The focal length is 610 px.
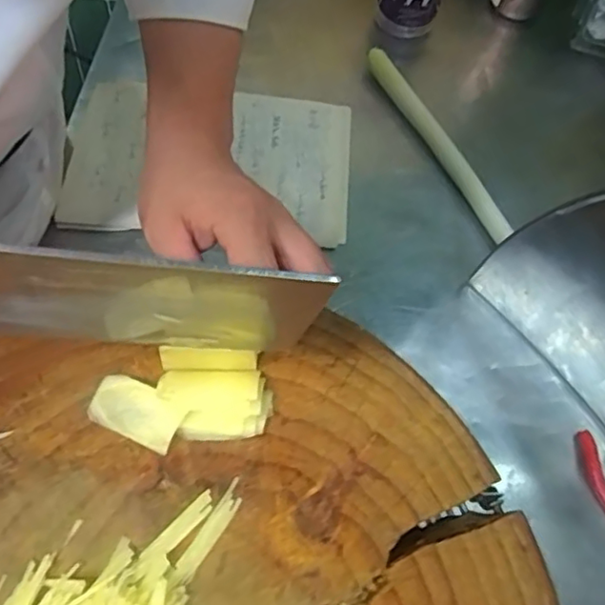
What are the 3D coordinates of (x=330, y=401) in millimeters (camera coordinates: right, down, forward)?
(15, 56, 351)

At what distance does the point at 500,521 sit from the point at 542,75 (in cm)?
58.0

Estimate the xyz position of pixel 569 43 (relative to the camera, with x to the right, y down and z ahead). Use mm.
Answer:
(314, -306, 711)

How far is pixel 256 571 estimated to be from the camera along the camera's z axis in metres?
0.309

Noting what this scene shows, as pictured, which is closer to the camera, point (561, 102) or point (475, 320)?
point (475, 320)

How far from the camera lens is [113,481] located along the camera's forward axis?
32.0 centimetres

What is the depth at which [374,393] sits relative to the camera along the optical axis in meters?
0.356

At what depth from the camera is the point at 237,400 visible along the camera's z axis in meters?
0.330

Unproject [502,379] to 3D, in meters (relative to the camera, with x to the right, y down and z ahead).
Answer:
(0.162, 0.062, 0.507)

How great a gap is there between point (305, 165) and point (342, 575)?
36.6 centimetres

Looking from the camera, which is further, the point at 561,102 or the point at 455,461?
the point at 561,102

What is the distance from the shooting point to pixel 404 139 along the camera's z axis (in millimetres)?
626

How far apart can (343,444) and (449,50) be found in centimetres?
58.8

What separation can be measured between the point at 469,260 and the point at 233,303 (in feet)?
1.092

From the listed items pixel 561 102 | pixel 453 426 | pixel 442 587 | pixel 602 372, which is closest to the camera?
pixel 442 587

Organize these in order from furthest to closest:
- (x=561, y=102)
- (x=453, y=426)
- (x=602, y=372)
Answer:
(x=561, y=102) > (x=602, y=372) > (x=453, y=426)

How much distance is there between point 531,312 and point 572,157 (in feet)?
0.832

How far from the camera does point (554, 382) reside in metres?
0.510

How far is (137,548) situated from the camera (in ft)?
1.009

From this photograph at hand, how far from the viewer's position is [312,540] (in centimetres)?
31.7

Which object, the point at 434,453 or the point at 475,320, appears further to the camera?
the point at 475,320

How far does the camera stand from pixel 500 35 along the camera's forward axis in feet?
2.364

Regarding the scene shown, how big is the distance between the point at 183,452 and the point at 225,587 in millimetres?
69
